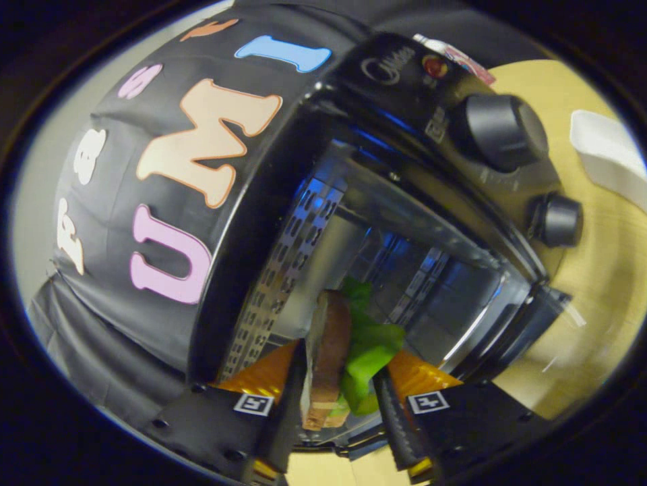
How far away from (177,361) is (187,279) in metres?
0.448

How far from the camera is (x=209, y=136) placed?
0.454 m

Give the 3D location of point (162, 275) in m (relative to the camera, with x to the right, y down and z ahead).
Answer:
(-0.484, 0.101, 0.527)

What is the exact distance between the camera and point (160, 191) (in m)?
0.466

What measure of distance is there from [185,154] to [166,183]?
0.334ft

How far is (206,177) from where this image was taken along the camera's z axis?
0.483m

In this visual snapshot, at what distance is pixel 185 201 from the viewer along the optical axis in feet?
1.601

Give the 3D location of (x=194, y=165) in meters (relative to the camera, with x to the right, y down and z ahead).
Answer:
(-0.336, -0.231, 0.467)

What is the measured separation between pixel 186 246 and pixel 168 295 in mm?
207

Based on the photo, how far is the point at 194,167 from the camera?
46.9 centimetres

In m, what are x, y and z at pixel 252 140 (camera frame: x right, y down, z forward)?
(-0.183, -0.296, 0.481)

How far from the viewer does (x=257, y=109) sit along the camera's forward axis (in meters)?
0.458

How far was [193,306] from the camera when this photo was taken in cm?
56.5

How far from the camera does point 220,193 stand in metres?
0.501

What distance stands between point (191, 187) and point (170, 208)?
0.090 m

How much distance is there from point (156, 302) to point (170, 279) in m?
0.135

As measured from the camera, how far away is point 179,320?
569mm

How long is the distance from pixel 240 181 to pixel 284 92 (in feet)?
1.013
